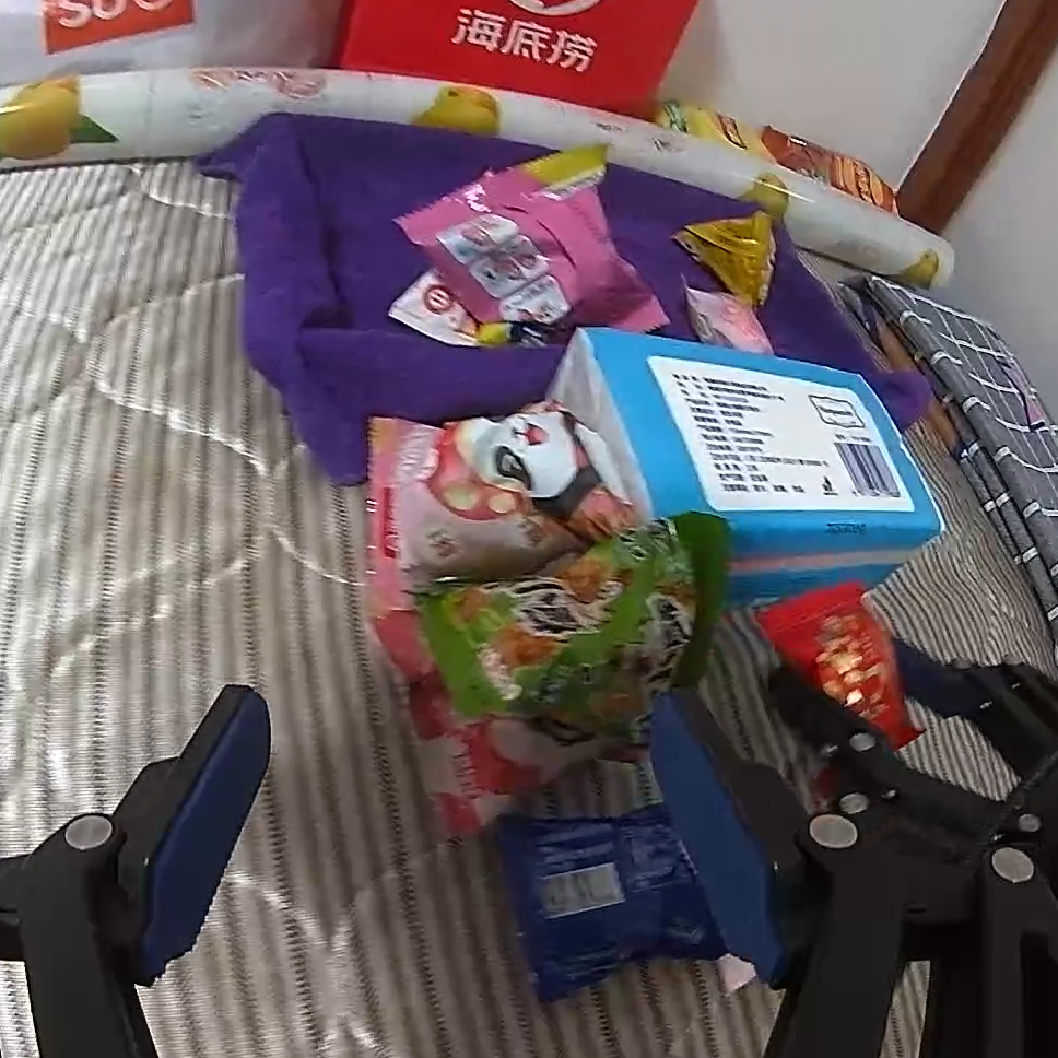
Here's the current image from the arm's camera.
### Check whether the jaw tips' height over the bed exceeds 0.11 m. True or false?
False.

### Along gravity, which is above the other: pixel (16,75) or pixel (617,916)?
Pixel (16,75).

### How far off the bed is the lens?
0.186 m.

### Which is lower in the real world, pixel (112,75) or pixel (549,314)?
Pixel (549,314).

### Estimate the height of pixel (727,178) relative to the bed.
0.050 m.

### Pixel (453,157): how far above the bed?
0.026 m.

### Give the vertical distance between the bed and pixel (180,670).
0.000 m.

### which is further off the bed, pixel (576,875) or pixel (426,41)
Pixel (426,41).

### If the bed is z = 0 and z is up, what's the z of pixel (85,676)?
0.000 m.

